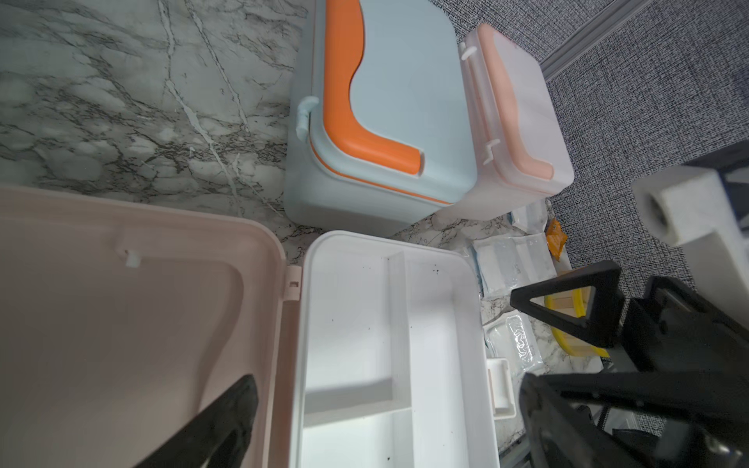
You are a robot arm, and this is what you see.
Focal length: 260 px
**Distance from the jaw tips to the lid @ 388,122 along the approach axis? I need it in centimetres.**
roughly 14.7 cm

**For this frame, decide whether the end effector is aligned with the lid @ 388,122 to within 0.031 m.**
no

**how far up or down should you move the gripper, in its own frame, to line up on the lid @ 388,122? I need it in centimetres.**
up 7.2 cm

